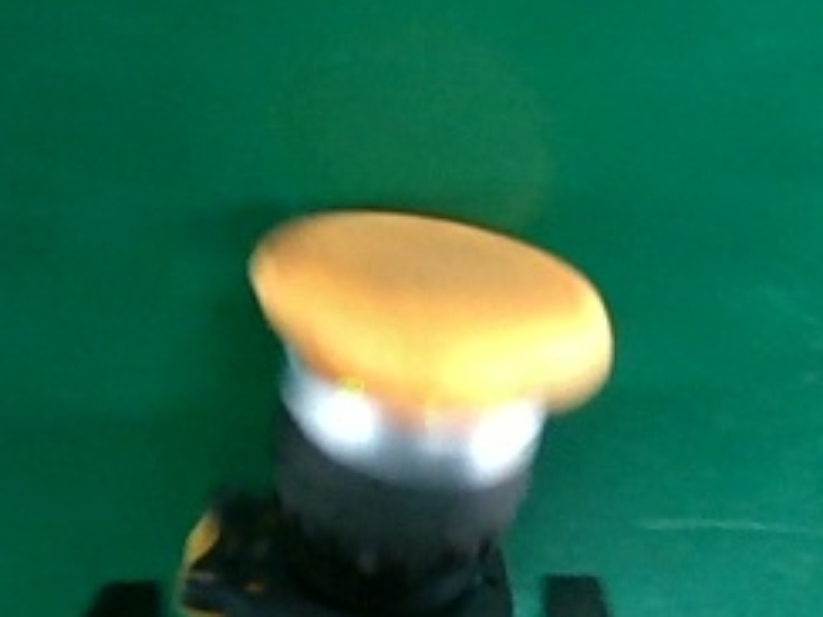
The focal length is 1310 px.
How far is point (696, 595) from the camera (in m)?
0.184
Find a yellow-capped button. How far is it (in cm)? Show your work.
Position in the image: (443, 318)
Edges: (251, 276), (608, 366)
Span in pixels = √((608 - 251)² + (366 - 276)²) = 368 px
True span ≈ 4.2 cm
Distance from the camera = focal length · true span / span in pixels = 1310 · 4.2 / 368 = 15.0 cm
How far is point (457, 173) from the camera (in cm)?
15.5
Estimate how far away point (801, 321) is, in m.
0.168
